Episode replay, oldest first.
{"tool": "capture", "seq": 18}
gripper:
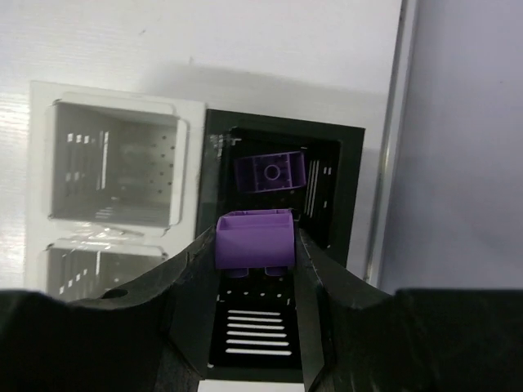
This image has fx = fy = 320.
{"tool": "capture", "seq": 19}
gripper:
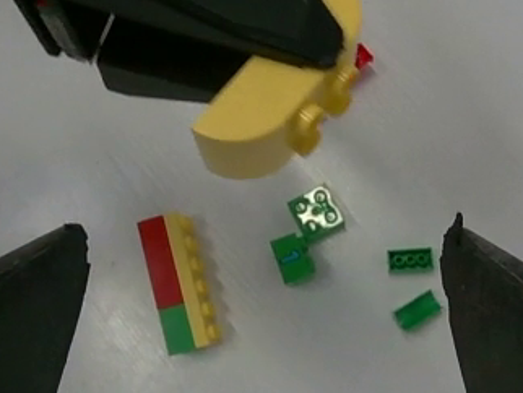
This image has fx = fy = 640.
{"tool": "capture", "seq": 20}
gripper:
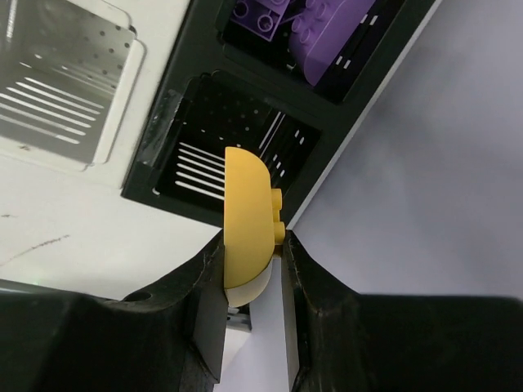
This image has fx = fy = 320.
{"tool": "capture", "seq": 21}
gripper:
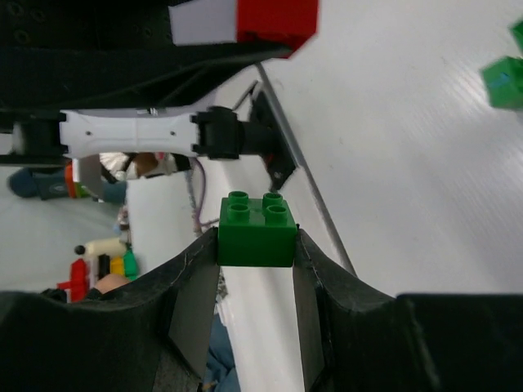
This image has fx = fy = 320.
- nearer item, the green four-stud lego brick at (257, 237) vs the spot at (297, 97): The green four-stud lego brick at (257, 237).
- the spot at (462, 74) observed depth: 0.28m.
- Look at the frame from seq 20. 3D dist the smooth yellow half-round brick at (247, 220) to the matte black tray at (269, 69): 0.08m.
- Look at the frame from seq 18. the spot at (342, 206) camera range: 0.22m.
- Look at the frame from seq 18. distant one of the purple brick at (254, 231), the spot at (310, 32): The spot at (310, 32).
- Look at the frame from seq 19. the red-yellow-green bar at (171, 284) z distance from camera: 0.45m.
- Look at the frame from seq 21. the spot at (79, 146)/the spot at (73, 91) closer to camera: The spot at (73, 91).
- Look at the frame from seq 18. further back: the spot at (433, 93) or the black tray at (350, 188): The spot at (433, 93).
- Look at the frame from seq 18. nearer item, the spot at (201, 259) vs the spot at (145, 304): The spot at (145, 304).
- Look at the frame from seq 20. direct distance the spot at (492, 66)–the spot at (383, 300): 0.29m.
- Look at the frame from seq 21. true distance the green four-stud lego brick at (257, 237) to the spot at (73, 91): 0.09m.
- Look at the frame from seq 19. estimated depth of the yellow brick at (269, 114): 0.17m.
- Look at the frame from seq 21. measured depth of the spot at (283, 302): 0.61m.
